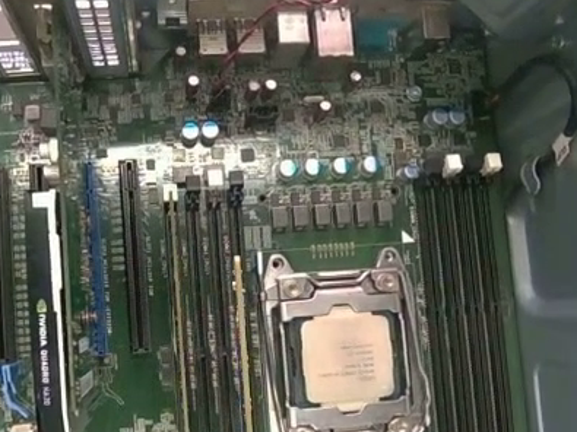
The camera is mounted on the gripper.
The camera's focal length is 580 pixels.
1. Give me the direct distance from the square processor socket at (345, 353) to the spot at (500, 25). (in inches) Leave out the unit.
6.2
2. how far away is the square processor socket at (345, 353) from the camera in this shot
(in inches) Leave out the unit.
10.8
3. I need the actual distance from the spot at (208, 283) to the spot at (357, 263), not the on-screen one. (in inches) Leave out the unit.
2.9
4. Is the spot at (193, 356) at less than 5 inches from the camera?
no
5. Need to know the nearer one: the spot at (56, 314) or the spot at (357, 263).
spot at (56, 314)
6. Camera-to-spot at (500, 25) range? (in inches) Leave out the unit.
10.4
